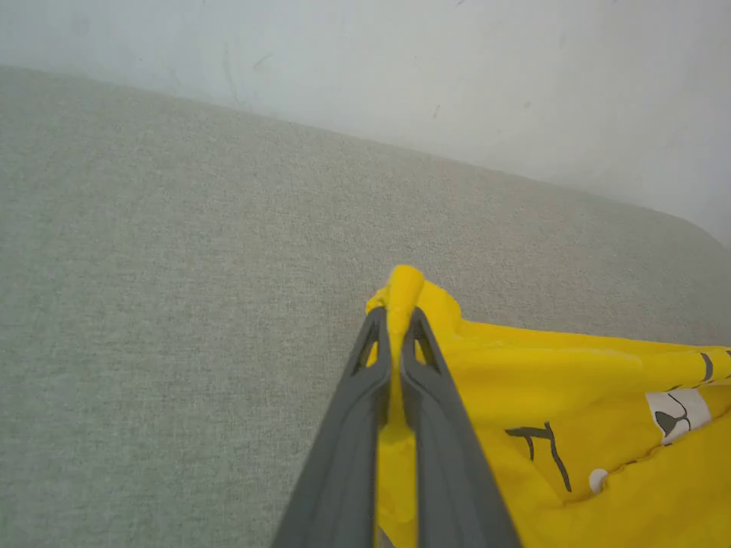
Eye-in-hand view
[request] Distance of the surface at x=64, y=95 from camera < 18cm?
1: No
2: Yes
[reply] 1
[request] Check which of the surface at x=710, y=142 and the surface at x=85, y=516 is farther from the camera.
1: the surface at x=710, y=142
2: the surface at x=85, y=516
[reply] 1
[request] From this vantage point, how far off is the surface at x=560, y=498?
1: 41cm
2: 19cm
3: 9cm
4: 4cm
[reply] 2
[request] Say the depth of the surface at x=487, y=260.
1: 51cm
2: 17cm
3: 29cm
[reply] 3
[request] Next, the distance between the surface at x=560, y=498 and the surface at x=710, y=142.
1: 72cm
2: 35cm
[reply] 1
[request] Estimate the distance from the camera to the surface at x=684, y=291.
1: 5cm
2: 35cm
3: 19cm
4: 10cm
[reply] 2
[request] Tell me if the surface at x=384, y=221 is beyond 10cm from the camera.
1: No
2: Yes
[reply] 2
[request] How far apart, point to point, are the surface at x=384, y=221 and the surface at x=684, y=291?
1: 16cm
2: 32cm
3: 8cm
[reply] 2
